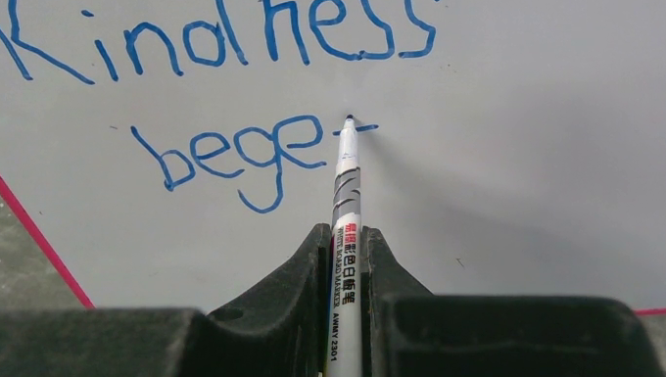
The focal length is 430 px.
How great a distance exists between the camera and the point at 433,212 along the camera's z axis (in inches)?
8.87

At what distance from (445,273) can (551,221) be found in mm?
69

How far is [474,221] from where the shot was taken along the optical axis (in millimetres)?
230

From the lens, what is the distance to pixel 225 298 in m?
0.269

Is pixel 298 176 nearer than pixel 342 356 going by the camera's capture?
No

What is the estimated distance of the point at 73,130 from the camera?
199mm

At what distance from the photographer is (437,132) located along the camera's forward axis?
0.636 ft

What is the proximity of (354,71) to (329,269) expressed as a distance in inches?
3.50

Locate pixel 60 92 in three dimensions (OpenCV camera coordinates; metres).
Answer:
(-0.114, -0.040, 0.187)

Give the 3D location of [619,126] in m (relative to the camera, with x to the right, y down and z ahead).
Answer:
(0.136, -0.029, 0.190)

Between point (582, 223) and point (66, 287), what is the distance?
369 mm

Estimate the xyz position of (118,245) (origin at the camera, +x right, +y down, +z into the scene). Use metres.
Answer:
(-0.117, 0.031, 0.243)

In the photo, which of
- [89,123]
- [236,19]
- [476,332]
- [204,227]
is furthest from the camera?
[204,227]

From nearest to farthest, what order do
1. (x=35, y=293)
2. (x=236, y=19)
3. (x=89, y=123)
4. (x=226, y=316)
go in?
(x=226, y=316) → (x=236, y=19) → (x=89, y=123) → (x=35, y=293)

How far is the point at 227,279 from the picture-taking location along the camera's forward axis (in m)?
0.258

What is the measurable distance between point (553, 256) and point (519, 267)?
0.070 feet

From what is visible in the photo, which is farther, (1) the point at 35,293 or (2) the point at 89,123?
(1) the point at 35,293

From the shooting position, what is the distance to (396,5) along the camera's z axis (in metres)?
0.159

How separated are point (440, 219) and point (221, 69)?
0.436ft

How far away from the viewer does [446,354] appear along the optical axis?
0.103 ft

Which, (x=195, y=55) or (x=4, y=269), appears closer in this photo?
(x=195, y=55)

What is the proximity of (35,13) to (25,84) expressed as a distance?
0.033 meters

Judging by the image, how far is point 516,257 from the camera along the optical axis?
24.8cm
